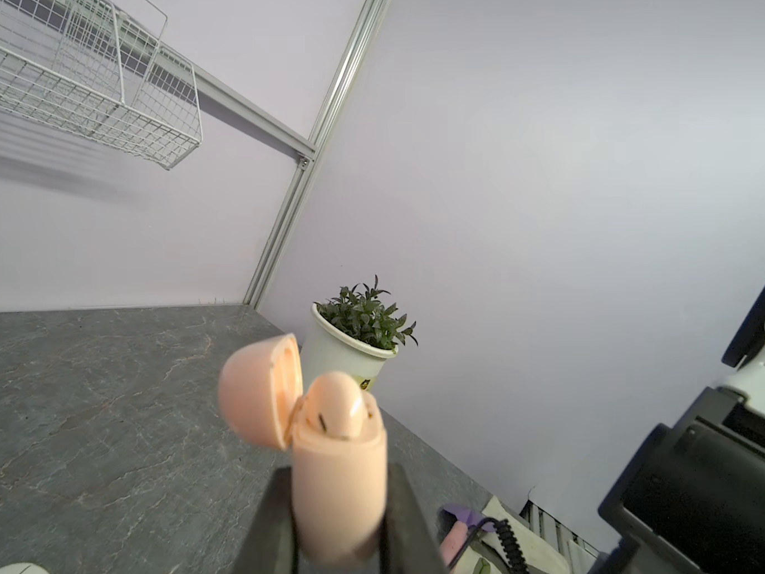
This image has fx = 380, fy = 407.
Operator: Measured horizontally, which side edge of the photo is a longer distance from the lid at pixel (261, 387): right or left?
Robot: right
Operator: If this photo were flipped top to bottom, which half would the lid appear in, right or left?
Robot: left
